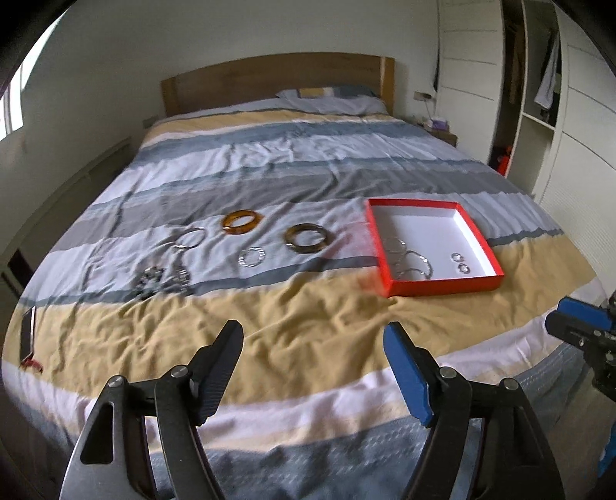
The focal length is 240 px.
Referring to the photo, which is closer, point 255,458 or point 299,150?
point 255,458

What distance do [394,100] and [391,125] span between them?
0.864 m

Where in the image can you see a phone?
(27, 332)

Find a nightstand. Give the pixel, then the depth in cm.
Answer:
(449, 138), 154.0 cm

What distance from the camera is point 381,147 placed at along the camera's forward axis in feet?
2.602

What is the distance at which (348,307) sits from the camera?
0.297 metres

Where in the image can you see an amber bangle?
(242, 222)

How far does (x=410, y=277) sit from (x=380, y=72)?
191.6 cm

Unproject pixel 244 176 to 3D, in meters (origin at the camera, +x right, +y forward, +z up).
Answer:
(-0.188, 0.603, 0.233)

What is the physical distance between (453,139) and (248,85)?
1.689 meters

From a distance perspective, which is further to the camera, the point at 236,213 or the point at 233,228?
the point at 236,213

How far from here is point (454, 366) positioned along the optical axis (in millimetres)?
222

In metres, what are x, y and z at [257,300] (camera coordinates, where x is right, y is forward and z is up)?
(-0.075, 0.313, -0.053)

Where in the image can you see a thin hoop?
(189, 239)

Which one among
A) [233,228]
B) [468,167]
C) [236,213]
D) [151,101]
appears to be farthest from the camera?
[151,101]

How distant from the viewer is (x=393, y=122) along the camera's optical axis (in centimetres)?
118.6

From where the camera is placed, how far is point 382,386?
219mm

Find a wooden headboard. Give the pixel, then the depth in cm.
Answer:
(277, 77), 136.6 cm

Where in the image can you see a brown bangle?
(307, 237)

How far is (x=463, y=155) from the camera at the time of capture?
0.775 m

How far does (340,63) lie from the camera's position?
1340 mm

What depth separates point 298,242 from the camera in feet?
1.302

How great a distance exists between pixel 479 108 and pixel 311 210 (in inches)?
69.07
